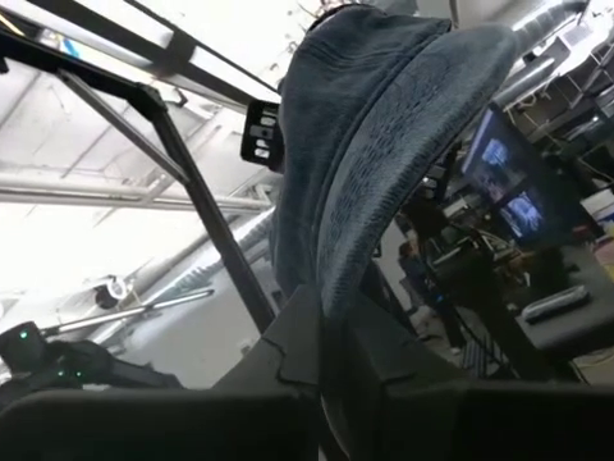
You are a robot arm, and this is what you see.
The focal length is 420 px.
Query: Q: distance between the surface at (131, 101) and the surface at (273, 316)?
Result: They're about 0.54 meters apart.
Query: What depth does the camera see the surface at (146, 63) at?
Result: The surface at (146, 63) sits about 1.47 meters away.
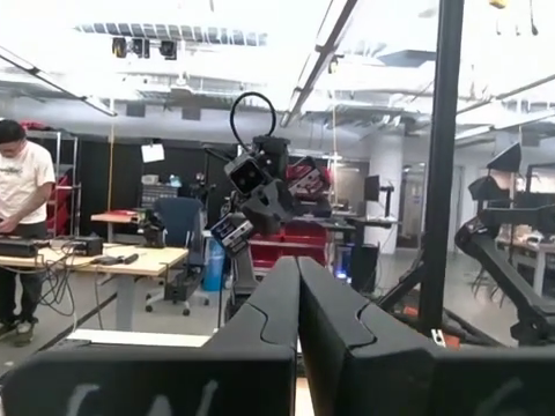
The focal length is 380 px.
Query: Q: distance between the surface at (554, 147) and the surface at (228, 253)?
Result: They're about 5.75 meters apart.
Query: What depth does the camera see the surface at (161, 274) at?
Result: The surface at (161, 274) sits about 1.94 meters away.
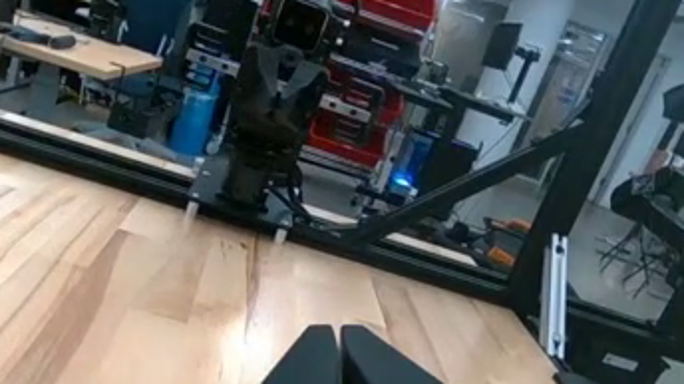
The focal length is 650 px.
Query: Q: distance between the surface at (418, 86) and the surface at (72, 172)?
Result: They're about 3.92 meters apart.
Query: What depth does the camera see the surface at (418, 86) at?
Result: The surface at (418, 86) sits about 4.51 meters away.
